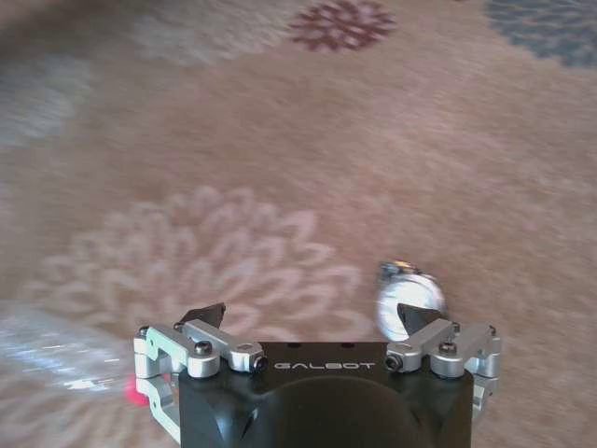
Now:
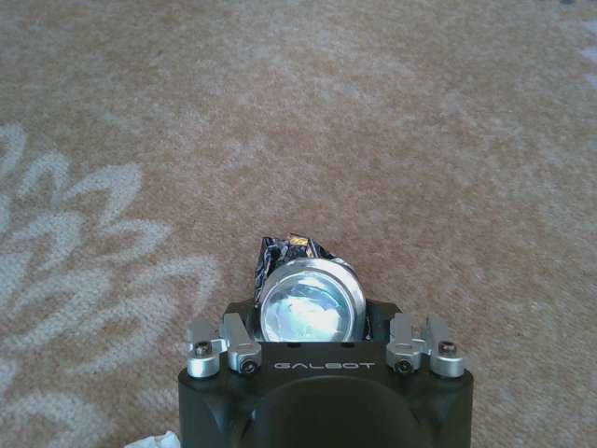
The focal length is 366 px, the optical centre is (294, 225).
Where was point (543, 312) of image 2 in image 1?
[582, 319]
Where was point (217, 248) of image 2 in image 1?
[360, 262]
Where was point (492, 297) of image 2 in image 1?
[540, 306]
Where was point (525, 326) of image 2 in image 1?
[564, 326]
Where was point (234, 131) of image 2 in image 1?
[370, 190]
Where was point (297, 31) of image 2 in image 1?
[413, 117]
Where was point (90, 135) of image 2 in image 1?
[286, 193]
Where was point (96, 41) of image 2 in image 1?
[285, 133]
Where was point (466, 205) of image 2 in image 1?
[530, 244]
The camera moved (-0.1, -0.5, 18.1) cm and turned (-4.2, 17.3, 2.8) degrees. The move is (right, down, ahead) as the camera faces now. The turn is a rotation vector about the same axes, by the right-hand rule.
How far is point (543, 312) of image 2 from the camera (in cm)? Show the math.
Match in image 1: (582, 319)
Lens distortion: small
With the camera's turn undone = (582, 319) rotated by (4.2, -17.3, -2.8) degrees = (434, 269)
Parallax in x = 434 - 543 = -109 px
Pixels from centre = 434 - 294 = 140 px
Depth = (focal length * move right - pixels from centre * move ahead) / parallax = (366 * (-0.1) - 140 * 18.1) / (-109) = (-36.6 - 2534) / (-109) = -2570.6 / (-109) = 23.6 cm
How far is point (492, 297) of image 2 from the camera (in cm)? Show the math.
Match in image 1: (540, 306)
Lens distortion: small
With the camera's turn undone = (540, 306) rotated by (4.2, -17.3, -2.8) degrees = (404, 261)
Parallax in x = 404 - 492 = -88 px
Pixels from centre = 404 - 294 = 110 px
Depth = (focal length * move right - pixels from centre * move ahead) / parallax = (366 * (-0.1) - 110 * 18.1) / (-88) = (-36.6 - 1991) / (-88) = -2027.6 / (-88) = 23.0 cm
